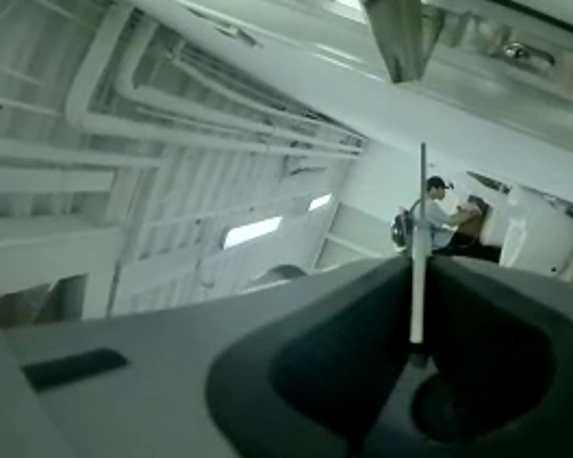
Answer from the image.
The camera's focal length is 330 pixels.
**Question:** What's the straight distance from point (532, 198) over to the spot @ (487, 35)?
**Answer:** roughly 2.22 metres

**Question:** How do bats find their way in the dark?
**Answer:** Many bats make high-pitched calls and listen for the echoes.

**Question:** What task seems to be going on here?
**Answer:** Unclear from this view

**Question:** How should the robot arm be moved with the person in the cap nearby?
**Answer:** Move it slowly and keep it well clear of the person.

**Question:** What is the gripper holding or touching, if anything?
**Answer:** Nothing that can be seen

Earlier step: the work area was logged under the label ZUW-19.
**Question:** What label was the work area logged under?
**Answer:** ZUW-19

